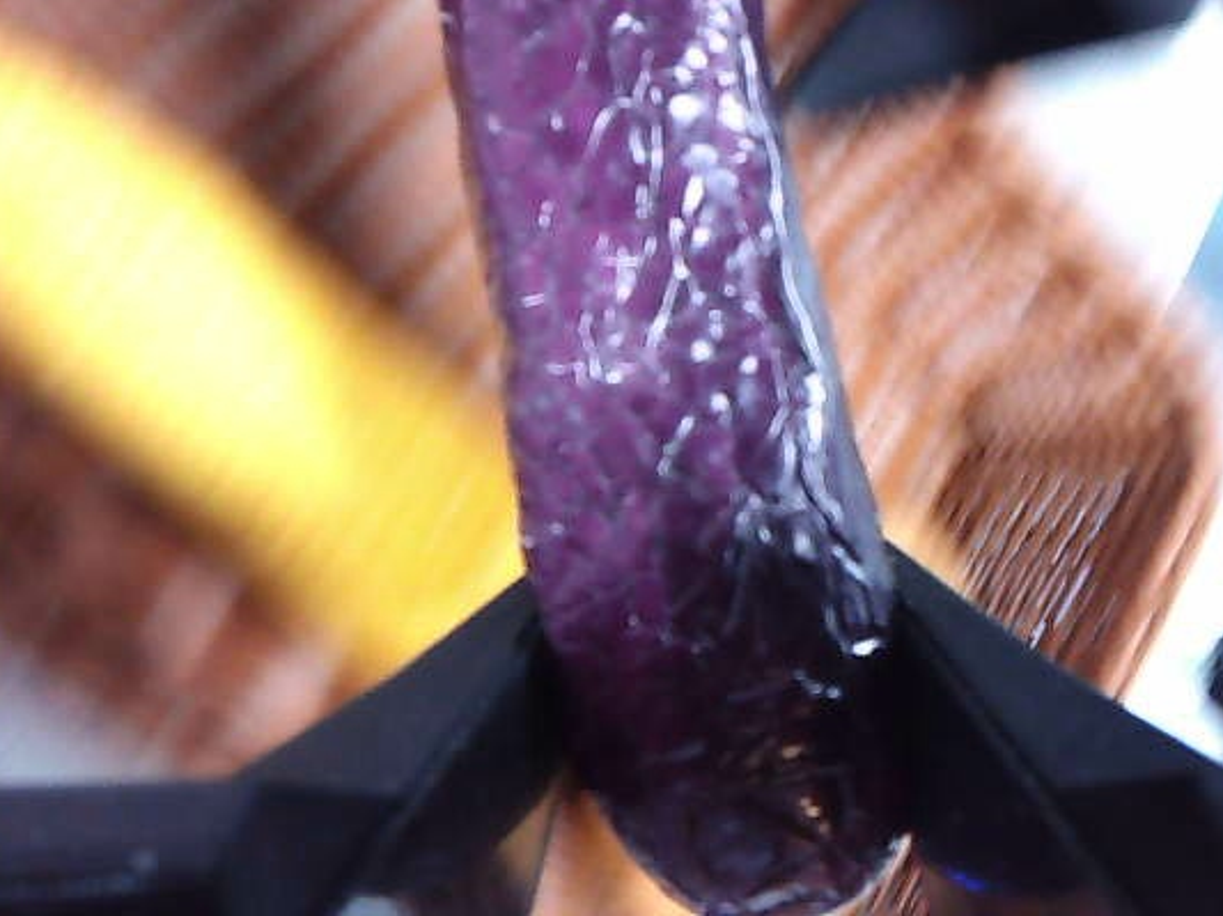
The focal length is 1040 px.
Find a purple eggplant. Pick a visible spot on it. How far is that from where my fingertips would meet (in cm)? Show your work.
Where the fingertips would meet: pixel (725, 576), depth ~ 13.3 cm
Purple eggplant: pixel (712, 572), depth ~ 9.3 cm
Forward = object depth - fingertip depth = 9.3 - 13.3 = -4.0 cm
Right of the fingertips ~ -0.1 cm
Down from the fingertips ~ -0.8 cm
Straight-line distance = sqrt(forward**2 + right**2 + down**2) = sqrt((-4.0)**2 + (-0.1)**2 + (-0.8)**2) = 4.1 cm
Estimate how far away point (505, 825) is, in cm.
8.2
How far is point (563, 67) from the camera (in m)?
0.10
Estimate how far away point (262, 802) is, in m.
0.06
